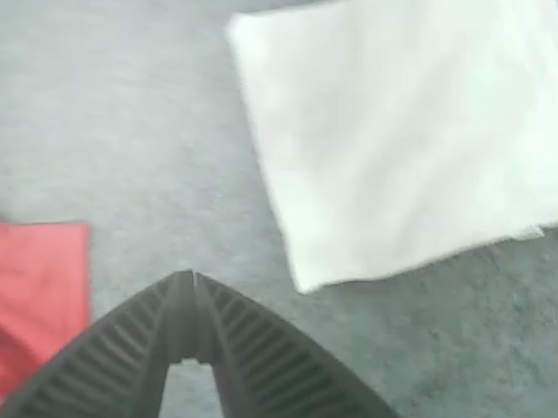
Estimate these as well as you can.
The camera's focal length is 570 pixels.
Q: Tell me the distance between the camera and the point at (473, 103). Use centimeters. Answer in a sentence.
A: In this image, the depth of the point at (473, 103) is roughly 30.8 cm.
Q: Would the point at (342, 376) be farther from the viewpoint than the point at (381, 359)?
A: No
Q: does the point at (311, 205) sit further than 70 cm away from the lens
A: No
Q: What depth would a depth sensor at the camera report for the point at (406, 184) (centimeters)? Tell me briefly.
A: The depth of the point at (406, 184) is 30.6 cm.
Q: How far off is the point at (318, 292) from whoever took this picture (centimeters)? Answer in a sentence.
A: In this image, the depth of the point at (318, 292) is roughly 30.7 cm.
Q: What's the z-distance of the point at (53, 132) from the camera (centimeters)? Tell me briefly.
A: The depth of the point at (53, 132) is 32.4 cm.
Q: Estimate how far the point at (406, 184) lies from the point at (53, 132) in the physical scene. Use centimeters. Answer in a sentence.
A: The actual distance between the point at (53, 132) and the point at (406, 184) is close to 20.3 cm.
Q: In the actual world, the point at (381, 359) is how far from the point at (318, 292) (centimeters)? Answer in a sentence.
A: Going straight from the point at (381, 359) to the point at (318, 292) covers 4.6 cm.
